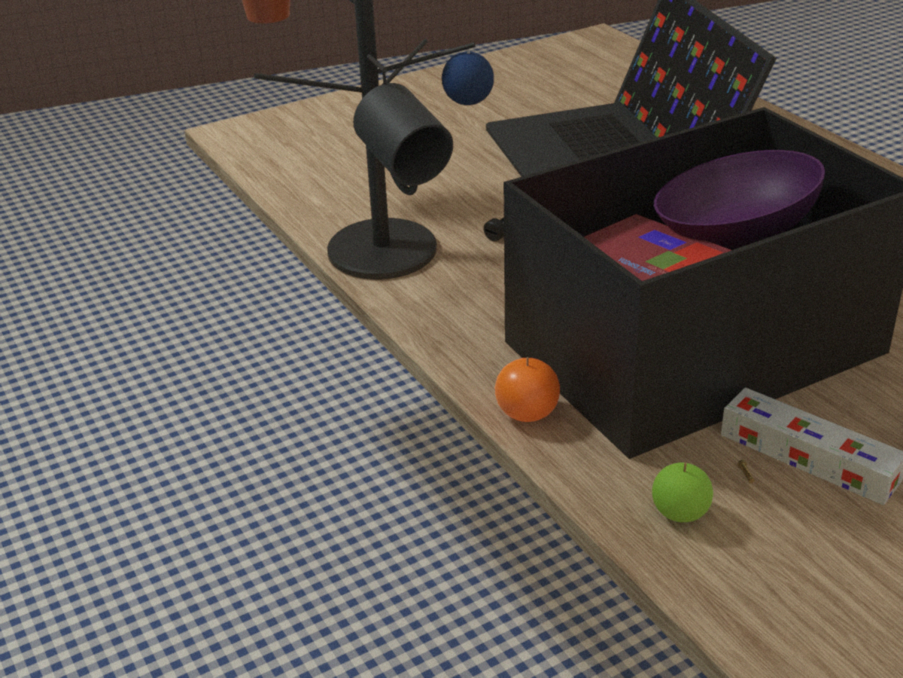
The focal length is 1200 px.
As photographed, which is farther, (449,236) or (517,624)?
(517,624)

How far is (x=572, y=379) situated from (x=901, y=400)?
37.5 centimetres

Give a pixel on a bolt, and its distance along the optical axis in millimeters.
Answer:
(494, 229), 1670 millimeters

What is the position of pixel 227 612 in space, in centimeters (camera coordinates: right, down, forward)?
(-40.9, 49.8, 219.2)

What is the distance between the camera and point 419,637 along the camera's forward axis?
212.7 cm

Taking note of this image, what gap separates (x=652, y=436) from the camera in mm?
1292

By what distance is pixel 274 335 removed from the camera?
115.32 inches

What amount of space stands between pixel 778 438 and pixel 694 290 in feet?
0.633

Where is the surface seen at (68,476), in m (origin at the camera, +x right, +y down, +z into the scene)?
(-0.805, 0.288, 2.519)

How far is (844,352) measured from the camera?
1.391 meters

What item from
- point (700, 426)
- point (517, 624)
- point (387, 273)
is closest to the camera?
point (700, 426)

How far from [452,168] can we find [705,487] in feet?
2.774

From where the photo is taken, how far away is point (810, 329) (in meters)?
1.337

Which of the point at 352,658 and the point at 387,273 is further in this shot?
the point at 352,658

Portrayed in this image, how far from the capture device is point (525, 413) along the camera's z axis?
131.8 cm

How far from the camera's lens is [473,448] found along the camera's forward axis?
2.552 metres

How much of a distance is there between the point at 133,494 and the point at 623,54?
4.306ft

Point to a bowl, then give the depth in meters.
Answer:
(741, 196), 1.448 meters

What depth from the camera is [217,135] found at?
200.7 centimetres
